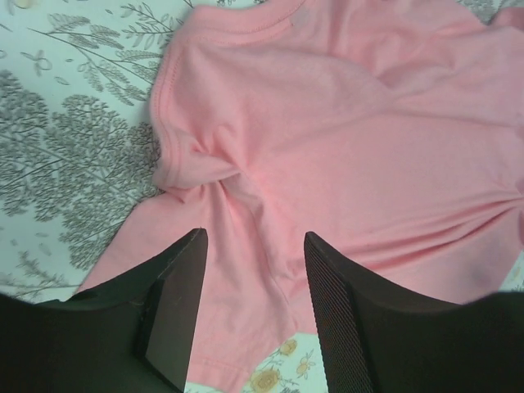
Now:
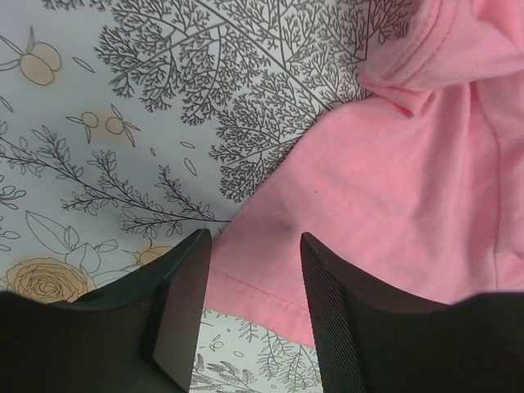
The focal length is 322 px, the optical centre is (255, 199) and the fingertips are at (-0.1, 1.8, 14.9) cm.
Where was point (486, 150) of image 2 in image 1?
[247, 215]
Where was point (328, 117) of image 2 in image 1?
[139, 207]
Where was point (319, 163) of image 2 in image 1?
[141, 236]
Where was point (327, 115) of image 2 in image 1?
[138, 206]
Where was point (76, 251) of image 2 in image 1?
out of view
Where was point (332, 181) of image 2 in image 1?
[153, 246]
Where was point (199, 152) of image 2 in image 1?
[51, 239]
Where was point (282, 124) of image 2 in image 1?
[109, 214]
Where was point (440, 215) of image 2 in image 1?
[230, 259]
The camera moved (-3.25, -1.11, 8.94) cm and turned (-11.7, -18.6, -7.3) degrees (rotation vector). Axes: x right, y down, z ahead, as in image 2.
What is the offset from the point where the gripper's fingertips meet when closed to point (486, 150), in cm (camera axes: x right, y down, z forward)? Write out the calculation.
Match in image 1: (247, 215)
Lens distortion: small
Without the rotation = (247, 215) rotated by (11.7, 18.6, 7.3) degrees = (357, 153)
Disparity in x = 357 - 486 = -129 px
Pixels from centre = 357 - 255 = 102 px
Depth = (focal length · move right - pixels from centre · move ahead) / disparity = (322 · (-3.25) - 102 · 8.94) / (-129) = (-1046.5 - 911.88) / (-129) = -1958.38 / (-129) = 15.2 cm
Right of the camera ≈ 11.1 cm
Down from the camera ≈ -2.4 cm
From the fingertips = (right, down, depth) - fingertips = (11.1, -2.4, 15.2) - (-0.1, 1.8, 14.9) = (11.2, -4.2, 0.3) cm
Between the fingers? no
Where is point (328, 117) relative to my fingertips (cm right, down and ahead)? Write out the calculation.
Match in image 1: (139, 207)
Lens distortion: small
Without the rotation = (139, 207) rotated by (11.7, 18.6, 7.3) degrees = (251, 134)
Disparity in x = 251 - 328 = -77 px
Pixels from centre = 251 - 255 = -4 px
Depth = (focal length · move right - pixels from centre · move ahead) / disparity = (322 · (-3.25) - (-4) · 8.94) / (-77) = (-1046.5 - (-35.76)) / (-77) = -1010.74 / (-77) = 13.1 cm
Right of the camera = (x - centre x) · depth / focal length = (328 - 255) · 13.1 / 322 = 3.0 cm
Down from the camera = (y - centre y) · depth / focal length = (117 - 199) · 13.1 / 322 = -3.3 cm
From the fingertips = (right, down, depth) - fingertips = (3.0, -3.3, 13.1) - (-0.1, 1.8, 14.9) = (3.1, -5.1, -1.8) cm
Between the fingers? no
